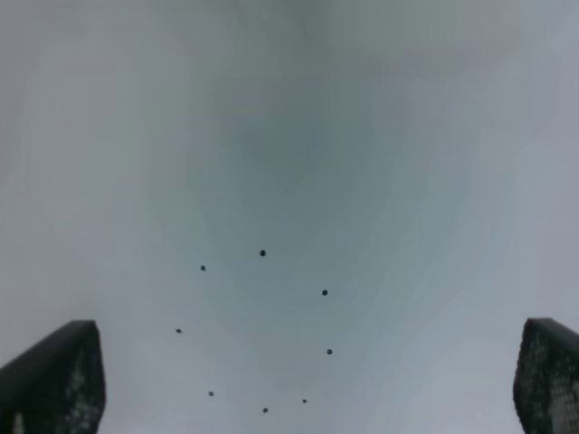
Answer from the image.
depth of pixel x=433, y=239: 260mm
range to pixel x=199, y=383: 280mm
depth of pixel x=502, y=420: 274mm
distance from camera to pixel x=293, y=16: 245mm
